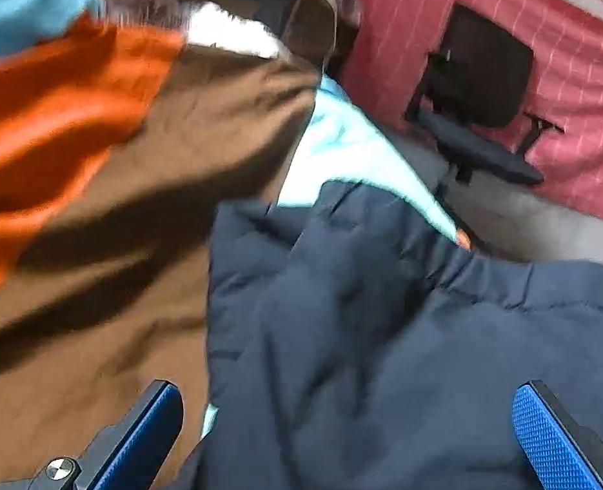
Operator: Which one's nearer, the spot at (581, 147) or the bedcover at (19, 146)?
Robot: the bedcover at (19, 146)
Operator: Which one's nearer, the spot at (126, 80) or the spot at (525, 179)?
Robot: the spot at (126, 80)
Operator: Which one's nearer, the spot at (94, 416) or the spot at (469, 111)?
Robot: the spot at (94, 416)
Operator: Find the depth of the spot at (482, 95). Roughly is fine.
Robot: 5 ft
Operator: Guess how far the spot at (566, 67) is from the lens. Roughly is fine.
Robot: 4 ft
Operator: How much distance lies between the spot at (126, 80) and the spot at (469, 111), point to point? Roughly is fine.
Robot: 5 ft
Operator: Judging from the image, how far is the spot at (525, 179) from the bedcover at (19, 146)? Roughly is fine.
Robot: 5 ft
